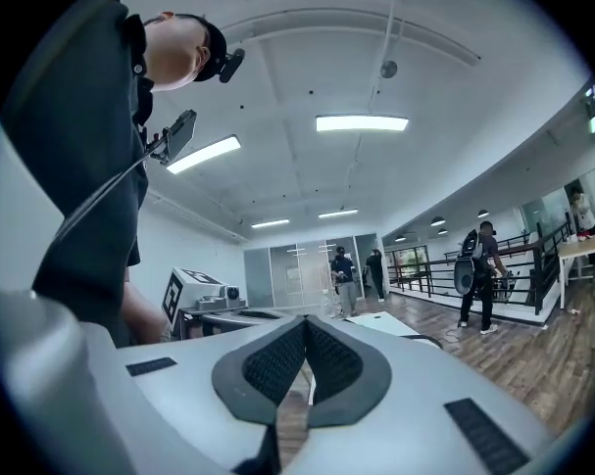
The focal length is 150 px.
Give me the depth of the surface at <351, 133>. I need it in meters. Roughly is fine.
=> I'd estimate 2.40 meters.
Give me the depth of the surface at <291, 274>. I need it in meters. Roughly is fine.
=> I'd estimate 5.12 meters.
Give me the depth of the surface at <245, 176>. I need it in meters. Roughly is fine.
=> I'd estimate 3.44 meters.
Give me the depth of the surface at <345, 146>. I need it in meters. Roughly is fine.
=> I'd estimate 2.73 meters.
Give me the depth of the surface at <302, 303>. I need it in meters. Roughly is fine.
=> I'd estimate 4.86 meters.
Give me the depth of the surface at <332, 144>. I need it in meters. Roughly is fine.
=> I'd estimate 2.68 meters.
